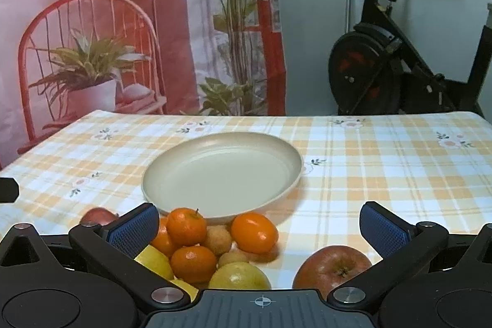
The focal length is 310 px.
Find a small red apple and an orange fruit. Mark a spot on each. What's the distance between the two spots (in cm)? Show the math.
Small red apple: pixel (329, 267), depth: about 17.9 cm
Orange fruit: pixel (253, 232), depth: about 25.9 cm
Difference in the image plane: about 4.9 cm
Depth difference = 25.9 - 17.9 = 8.0 cm
Distance = sqrt(difference in the image plane^2 + depth difference^2) = sqrt(4.9^2 + 8.0^2) = 9.4 cm
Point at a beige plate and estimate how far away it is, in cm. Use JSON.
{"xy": [226, 174], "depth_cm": 39.2}
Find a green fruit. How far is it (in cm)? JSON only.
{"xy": [239, 275], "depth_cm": 19.5}
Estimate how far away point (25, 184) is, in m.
0.396
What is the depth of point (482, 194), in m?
0.290
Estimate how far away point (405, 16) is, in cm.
138.0
